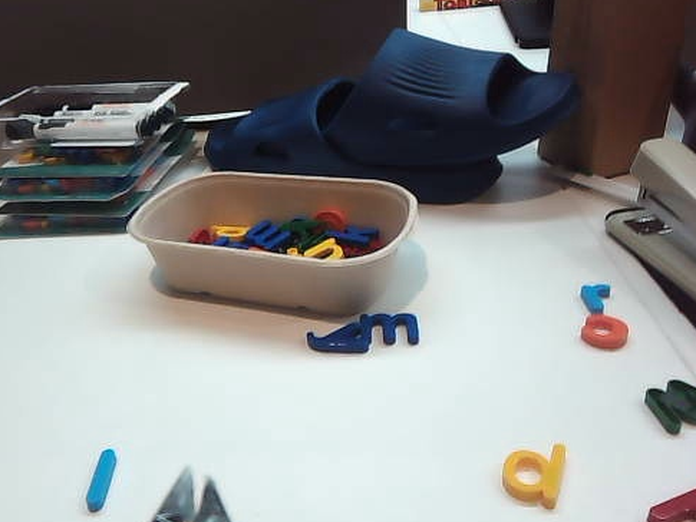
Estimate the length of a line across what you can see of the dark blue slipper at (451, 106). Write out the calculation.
True size ≈ 9.5 cm
Opposite edges: (438, 162), (465, 48)
Apparent size = √((465 - 438)² + (162 - 48)²) = 117 px
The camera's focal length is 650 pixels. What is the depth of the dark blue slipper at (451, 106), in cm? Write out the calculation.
Distance = focal length · true size / apparent size = 650 · 9.5 / 117 = 52.8 cm
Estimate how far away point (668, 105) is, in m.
0.508
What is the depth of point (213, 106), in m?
0.713
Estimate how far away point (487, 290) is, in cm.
40.8
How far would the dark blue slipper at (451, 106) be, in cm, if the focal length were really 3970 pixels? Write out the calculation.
Distance = focal length · true size / apparent size = 3970 · 9.5 / 117 = 322.4 cm
